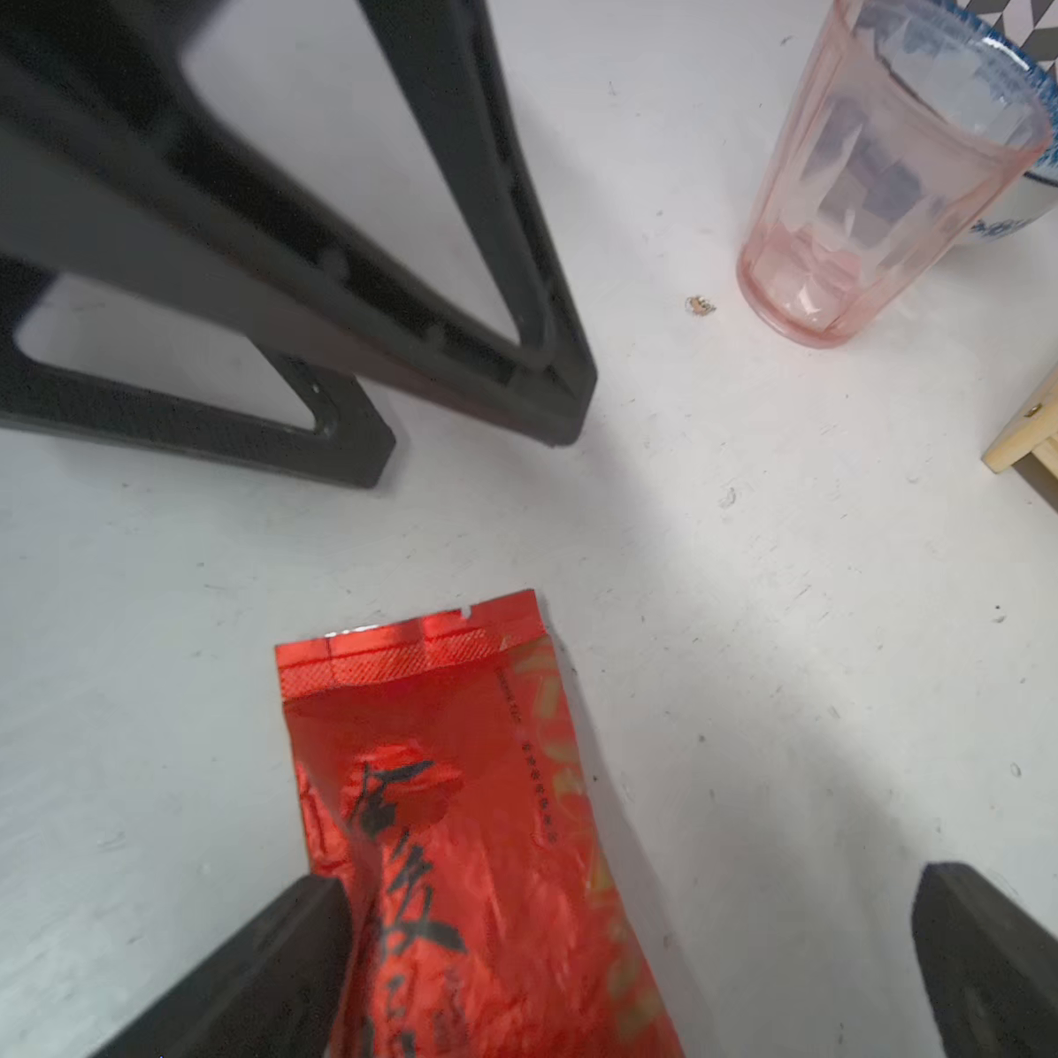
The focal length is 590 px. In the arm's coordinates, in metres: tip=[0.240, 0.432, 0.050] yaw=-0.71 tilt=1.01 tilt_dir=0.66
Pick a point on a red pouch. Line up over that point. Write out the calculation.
Red pouch: at (440, 786)
Where the gripper would land: (567, 889)
Error right in the image ≈ -0.024 m
Error up in the image ≈ 0.015 m
Image right, in the arm's axes = (cos(yaw), sin(yaw)) = (cos(-0.71), sin(-0.71)) = (0.758, -0.652)
Image up, in the arm's axes = (-sin(yaw), cos(yaw)) = (0.652, 0.758)
Move = error right × image right + error up × image up = -0.024 × (0.758, -0.652) + 0.015 × (0.652, 0.758) = (-0.008, 0.027) m
Goal = tip + move = (0.240, 0.432) + (-0.008, 0.027) = (0.232, 0.459) m
Length of the move = √((-0.008)² + 0.027²) = 0.028 m
Lined up already (within 0.02 m)? 0.028 ≥ 0.02, so no
